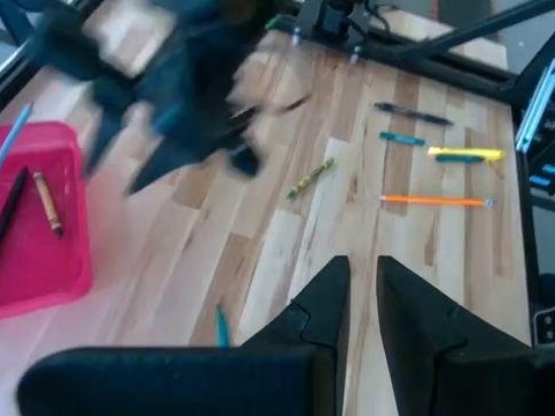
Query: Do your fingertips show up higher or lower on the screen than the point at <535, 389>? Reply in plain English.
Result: In the camera image, the fingertips appear higher than the point at <535, 389>.
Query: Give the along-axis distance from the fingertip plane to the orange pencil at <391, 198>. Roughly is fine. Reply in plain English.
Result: 41 cm forward.
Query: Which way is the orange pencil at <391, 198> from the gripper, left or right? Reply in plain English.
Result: Right, that's it.
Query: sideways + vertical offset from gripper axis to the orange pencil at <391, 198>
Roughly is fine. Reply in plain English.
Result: The gripper should go 7 cm right and 11 cm down.
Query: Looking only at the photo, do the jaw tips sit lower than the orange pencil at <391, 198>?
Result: Yes.
